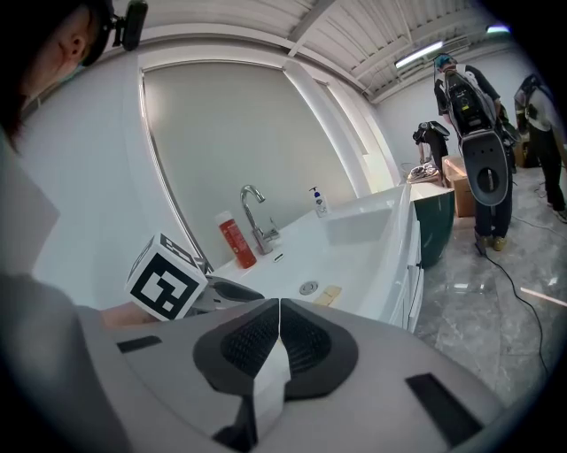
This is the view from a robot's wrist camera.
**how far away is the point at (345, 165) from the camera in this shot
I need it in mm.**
~1304 mm.

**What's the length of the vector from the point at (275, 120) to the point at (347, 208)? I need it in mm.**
~897 mm.

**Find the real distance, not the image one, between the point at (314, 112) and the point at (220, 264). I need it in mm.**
~1713 mm.

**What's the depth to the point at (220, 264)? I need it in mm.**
~619 mm.

